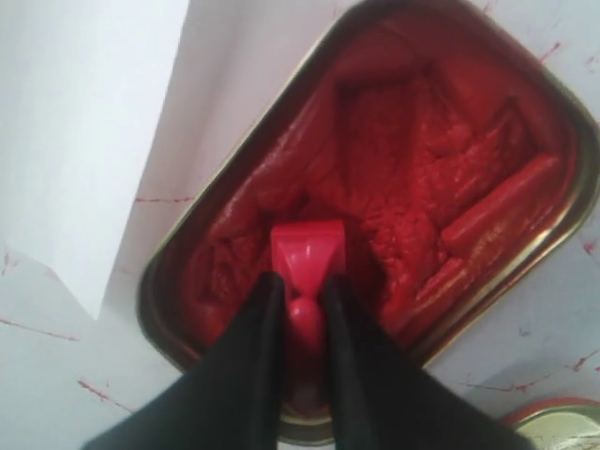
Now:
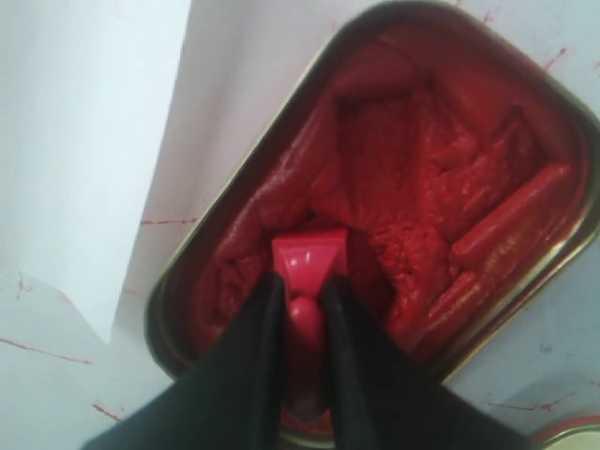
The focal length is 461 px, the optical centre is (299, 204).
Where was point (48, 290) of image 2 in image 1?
[36, 265]
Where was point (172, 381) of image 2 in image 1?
[159, 358]
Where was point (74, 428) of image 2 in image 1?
[58, 405]
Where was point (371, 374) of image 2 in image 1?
on the gripper
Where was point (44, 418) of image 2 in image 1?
[27, 395]
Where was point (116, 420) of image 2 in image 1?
[102, 397]
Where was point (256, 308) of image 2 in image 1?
on the gripper
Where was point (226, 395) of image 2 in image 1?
on the gripper
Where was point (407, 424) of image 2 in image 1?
on the gripper
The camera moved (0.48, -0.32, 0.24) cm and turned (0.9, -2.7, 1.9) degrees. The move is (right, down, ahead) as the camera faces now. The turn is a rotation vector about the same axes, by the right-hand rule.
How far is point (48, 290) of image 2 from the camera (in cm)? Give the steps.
In image 1: (36, 265)
Lens distortion: small
With the camera's turn undone = (36, 265) rotated by (-0.9, 2.7, -1.9) degrees = (66, 279)
Parallax in x = 66 - 48 = 18 px
Pixels from centre = 66 - 299 = -233 px
Depth = (focal length * move right - pixels from centre * move ahead) / parallax = (461 * 0.48 - (-233) * 0.24) / 18 = (221.28 - (-55.92)) / 18 = 277.2 / 18 = 15.4 cm
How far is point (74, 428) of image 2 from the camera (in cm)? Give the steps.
In image 1: (58, 405)
Lens distortion: small
With the camera's turn undone = (58, 405) rotated by (-0.9, 2.7, -1.9) degrees = (90, 416)
Parallax in x = 90 - 74 = 16 px
Pixels from centre = 90 - 299 = -209 px
Depth = (focal length * move right - pixels from centre * move ahead) / parallax = (461 * 0.48 - (-209) * 0.24) / 16 = (221.28 - (-50.16)) / 16 = 271.44 / 16 = 17.0 cm
